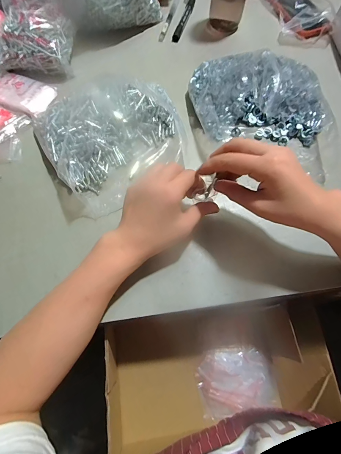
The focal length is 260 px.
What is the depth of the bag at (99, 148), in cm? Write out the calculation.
Opposite edges: (53, 169), (178, 115)
Actual size: about 21.4 cm
Size in the image = sqrt((178 - 53)^2 + (169 - 115)^2) = 136 px
Depth = focal length * actual size / size in the image = 260 * 21.4 / 136 = 40.9 cm
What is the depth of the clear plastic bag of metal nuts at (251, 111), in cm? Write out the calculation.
Opposite edges: (189, 116), (332, 116)
Actual size: about 23.4 cm
Size in the image = 332 - 189 = 143 px
Depth = focal length * actual size / size in the image = 260 * 23.4 / 143 = 42.5 cm
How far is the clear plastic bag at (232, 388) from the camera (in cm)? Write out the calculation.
Opposite edges: (198, 389), (270, 370)
Actual size: about 12.6 cm
Size in the image = sqrt((270 - 198)^2 + (389 - 370)^2) = 74 px
Depth = focal length * actual size / size in the image = 260 * 12.6 / 74 = 44.3 cm
